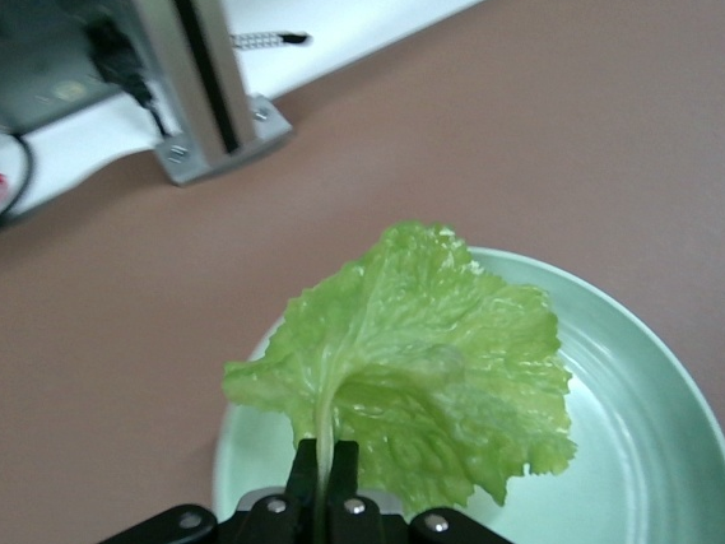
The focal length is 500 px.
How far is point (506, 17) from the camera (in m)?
0.363
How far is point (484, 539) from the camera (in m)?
0.105
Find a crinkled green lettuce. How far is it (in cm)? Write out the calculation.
Position in the image: (418, 357)
Edges: (314, 288), (546, 471)
Span in pixels = √((546 − 314)² + (471 − 288)²) = 295 px
Actual span ≈ 9.9 cm
Depth = focal length × actual span ÷ span in pixels = 500 × 9.9 ÷ 295 = 16.8 cm
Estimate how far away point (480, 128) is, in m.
0.310
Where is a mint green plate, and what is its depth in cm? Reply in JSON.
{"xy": [644, 520], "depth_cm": 19.2}
